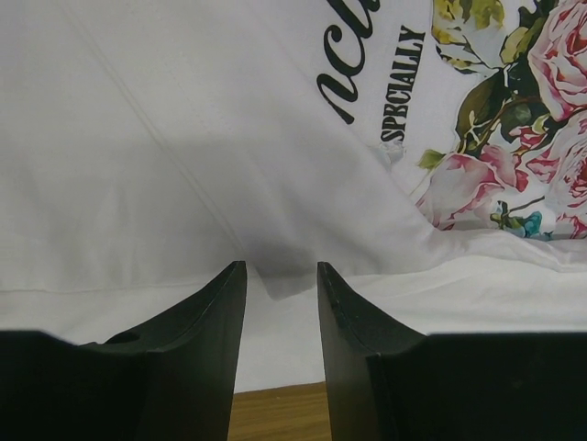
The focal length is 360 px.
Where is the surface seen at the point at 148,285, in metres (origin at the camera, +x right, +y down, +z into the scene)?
(-0.064, 0.026, 0.156)

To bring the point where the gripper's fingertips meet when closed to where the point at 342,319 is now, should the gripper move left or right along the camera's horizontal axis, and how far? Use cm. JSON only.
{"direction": "right", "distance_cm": 1.8}

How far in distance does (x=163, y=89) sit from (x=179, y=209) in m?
0.045

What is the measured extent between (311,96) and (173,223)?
7.4 cm

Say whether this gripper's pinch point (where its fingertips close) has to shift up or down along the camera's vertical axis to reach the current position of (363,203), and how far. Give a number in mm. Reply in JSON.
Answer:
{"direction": "up", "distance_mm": 28}

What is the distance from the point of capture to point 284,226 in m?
0.157

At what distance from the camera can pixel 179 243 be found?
15.0cm

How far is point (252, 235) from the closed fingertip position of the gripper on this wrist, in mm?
20

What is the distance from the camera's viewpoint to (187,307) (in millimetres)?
95

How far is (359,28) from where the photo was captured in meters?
0.128

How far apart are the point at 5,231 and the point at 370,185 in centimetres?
14.4

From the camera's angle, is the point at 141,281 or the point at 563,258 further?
the point at 563,258

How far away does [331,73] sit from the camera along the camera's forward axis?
0.133 meters

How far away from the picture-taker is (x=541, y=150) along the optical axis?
166 millimetres

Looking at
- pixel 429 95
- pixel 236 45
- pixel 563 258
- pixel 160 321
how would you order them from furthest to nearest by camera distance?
1. pixel 563 258
2. pixel 429 95
3. pixel 236 45
4. pixel 160 321

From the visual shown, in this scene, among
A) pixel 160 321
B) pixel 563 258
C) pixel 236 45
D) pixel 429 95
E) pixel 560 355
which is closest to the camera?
pixel 560 355

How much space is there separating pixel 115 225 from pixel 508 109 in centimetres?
17.2

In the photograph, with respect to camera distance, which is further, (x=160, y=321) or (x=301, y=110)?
(x=301, y=110)

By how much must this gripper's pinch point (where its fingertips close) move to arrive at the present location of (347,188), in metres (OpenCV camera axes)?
(0.028, -0.034, 0.005)

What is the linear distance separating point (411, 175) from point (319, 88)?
56 mm

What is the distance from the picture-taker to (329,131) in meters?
0.142

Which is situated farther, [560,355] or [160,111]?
[160,111]

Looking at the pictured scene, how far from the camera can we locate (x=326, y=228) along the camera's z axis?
0.162m

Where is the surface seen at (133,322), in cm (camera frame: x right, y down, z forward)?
(-7.5, 4.5, 16.4)

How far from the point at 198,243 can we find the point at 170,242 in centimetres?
1.2

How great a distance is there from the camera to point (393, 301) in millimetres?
191

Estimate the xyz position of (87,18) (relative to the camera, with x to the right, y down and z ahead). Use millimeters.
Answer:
(-65, -64, 110)
